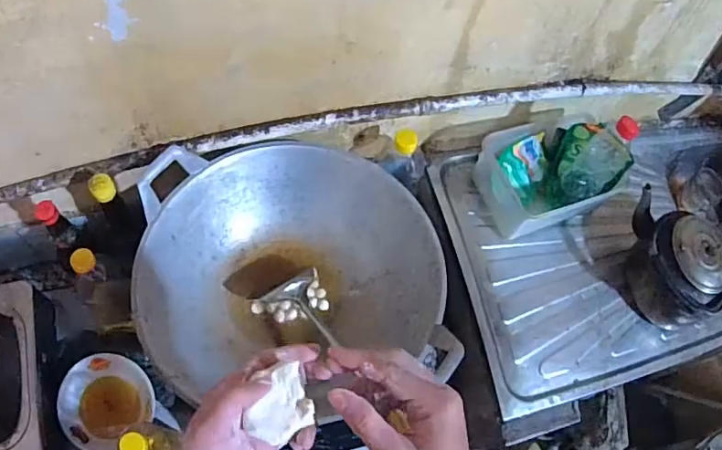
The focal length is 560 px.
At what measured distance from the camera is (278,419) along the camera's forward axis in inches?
14.73

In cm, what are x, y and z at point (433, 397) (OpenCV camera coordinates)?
(5.0, 11.2, 35.8)

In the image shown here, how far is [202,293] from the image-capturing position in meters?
0.726

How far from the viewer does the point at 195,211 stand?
74.0 cm

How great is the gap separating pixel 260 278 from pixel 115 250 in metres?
0.213

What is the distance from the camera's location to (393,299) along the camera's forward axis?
2.436 ft

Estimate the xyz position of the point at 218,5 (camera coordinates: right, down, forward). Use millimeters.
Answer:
(-139, -235, 548)

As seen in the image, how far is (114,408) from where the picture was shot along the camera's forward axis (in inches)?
30.32

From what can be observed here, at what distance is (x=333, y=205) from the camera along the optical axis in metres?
0.781

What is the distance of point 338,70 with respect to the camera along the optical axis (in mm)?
703

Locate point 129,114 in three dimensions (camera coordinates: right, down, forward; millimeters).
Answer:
(-285, -145, 659)

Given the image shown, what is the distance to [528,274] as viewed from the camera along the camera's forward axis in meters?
0.844

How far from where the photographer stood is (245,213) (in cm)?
78.0
